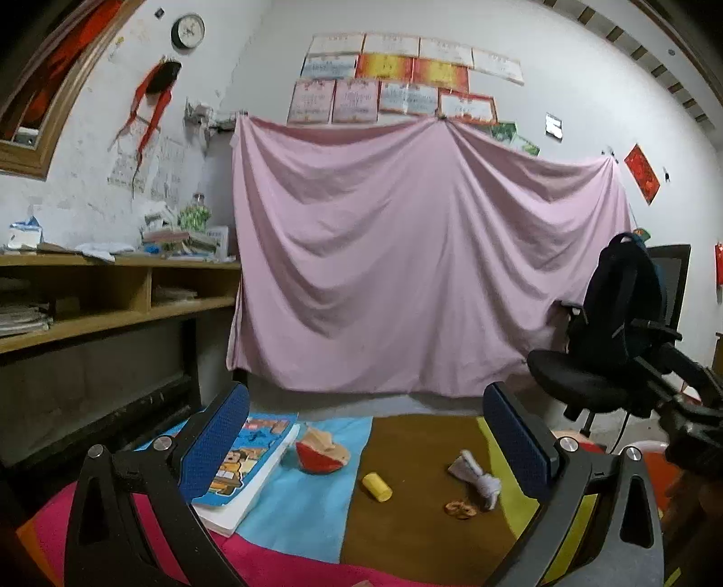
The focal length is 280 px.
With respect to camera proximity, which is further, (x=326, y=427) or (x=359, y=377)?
(x=359, y=377)

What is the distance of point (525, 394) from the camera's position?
3.338ft

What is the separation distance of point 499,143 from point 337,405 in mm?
1336

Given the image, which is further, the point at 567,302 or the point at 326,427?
the point at 567,302

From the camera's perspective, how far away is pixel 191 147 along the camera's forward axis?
37.23 inches

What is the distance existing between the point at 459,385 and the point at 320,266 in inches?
28.13

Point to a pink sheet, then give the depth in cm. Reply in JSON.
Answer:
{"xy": [420, 280], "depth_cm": 102.7}

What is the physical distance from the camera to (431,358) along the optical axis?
1.05 metres

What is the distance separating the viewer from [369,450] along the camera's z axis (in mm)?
286

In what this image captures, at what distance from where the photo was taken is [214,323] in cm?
112.8

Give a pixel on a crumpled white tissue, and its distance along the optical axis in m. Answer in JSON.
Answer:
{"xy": [477, 478], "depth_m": 0.219}

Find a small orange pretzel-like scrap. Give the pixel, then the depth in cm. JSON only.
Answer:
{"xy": [459, 510], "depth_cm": 18.5}

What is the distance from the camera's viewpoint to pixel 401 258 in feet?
3.34

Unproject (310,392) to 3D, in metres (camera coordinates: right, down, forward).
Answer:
(-0.221, 0.368, 1.107)

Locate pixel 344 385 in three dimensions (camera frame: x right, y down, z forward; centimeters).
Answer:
(-7.4, 31.8, 105.4)

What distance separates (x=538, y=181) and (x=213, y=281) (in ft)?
4.62

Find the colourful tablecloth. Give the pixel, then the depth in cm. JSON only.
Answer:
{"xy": [406, 519], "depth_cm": 17.5}

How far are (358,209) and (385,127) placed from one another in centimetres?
39.7

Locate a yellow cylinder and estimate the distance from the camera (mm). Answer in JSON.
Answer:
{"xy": [377, 487], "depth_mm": 205}

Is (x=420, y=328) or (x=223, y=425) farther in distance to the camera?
(x=420, y=328)

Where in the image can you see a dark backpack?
(618, 334)

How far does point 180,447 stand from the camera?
6.1 cm

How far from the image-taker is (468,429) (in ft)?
1.09
